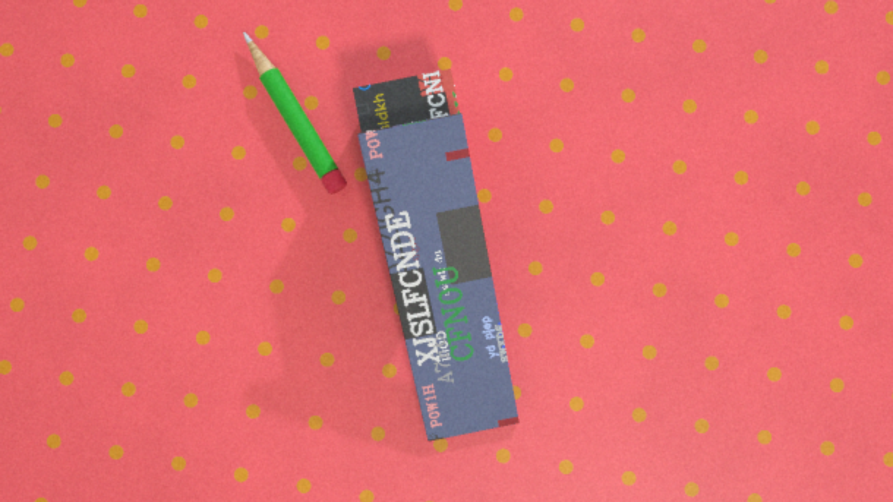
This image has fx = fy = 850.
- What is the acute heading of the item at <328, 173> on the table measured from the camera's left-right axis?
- approximately 59 degrees
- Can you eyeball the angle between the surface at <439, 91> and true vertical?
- approximately 90 degrees
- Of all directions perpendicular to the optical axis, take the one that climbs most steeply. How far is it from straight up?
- approximately 86 degrees
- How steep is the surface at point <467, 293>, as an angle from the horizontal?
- approximately 23 degrees
